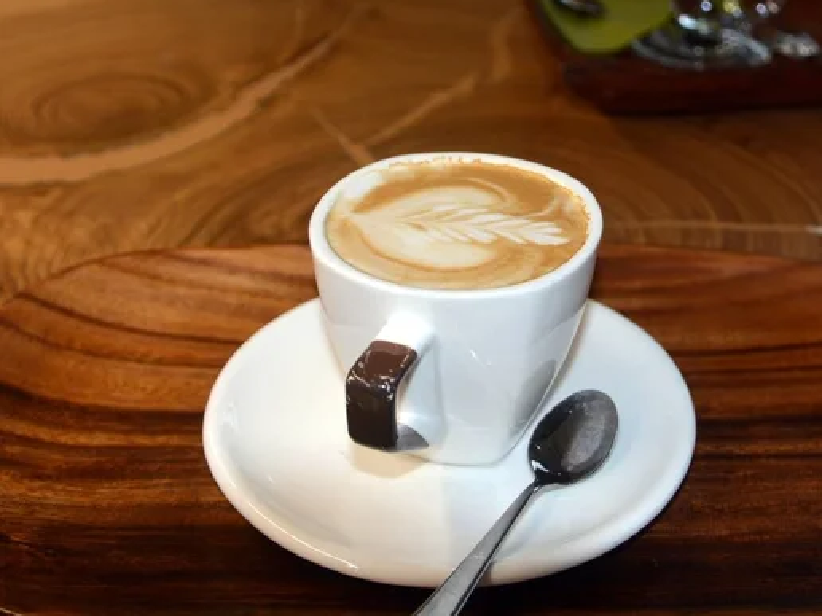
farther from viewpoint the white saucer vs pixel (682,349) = pixel (682,349)
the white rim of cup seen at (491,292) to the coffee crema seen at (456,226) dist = 0.046 metres
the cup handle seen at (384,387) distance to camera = 0.425 metres
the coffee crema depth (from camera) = 0.488 metres
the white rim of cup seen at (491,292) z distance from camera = 0.448 metres
